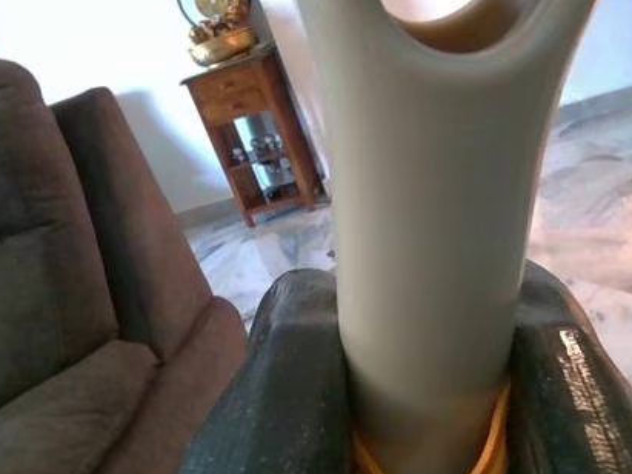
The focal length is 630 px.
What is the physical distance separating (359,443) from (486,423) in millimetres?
15

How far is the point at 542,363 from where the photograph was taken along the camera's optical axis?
6.3cm

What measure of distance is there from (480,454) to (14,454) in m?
0.792

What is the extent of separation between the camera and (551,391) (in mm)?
59

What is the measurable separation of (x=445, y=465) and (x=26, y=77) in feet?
3.140

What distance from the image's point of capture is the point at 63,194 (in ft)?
2.867

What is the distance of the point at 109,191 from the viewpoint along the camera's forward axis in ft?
3.080

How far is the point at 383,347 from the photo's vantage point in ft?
0.218

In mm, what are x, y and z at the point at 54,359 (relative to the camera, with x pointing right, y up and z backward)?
(-339, -160, -843)

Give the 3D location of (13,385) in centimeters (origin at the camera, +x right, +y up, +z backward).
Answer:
(-38.9, -19.2, -83.7)

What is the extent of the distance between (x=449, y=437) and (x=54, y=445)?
0.783 m

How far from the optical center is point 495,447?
0.066 metres

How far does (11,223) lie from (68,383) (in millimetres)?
220

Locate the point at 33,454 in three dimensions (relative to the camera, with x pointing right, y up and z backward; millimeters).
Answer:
(-323, -250, -739)

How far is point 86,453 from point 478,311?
792 mm

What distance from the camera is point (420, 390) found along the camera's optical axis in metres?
0.067

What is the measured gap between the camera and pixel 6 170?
2.764 feet

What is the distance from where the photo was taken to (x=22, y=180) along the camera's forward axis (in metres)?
0.848
